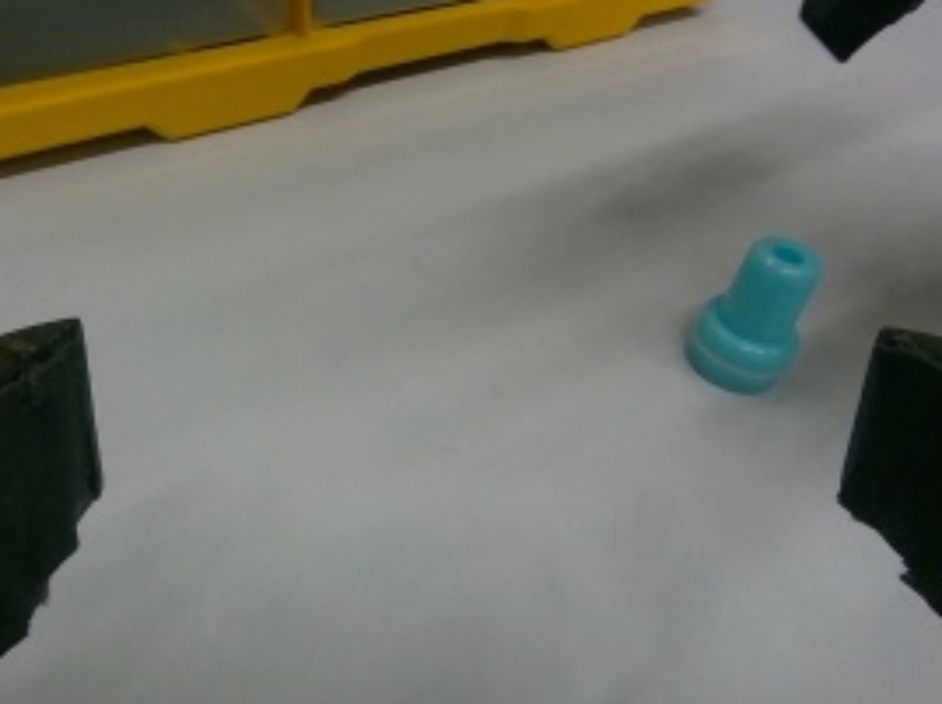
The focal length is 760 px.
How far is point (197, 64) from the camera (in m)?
0.26
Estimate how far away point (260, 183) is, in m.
0.25
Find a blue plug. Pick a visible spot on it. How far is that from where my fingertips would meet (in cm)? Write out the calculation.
Where the fingertips would meet: at (468, 369), depth ≈ 11.2 cm
Blue plug: at (740, 337), depth ≈ 19.6 cm
Ahead = object depth - fingertip depth = 19.6 - 11.2 = 8.4 cm
Right of the fingertips ≈ 7.9 cm
Down from the fingertips ≈ -0.3 cm
Straight-line distance = √(ahead² + right² + down²) = √(8.4² + 7.9² + (-0.3)²) = 11.5 cm
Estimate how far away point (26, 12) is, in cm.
22.7
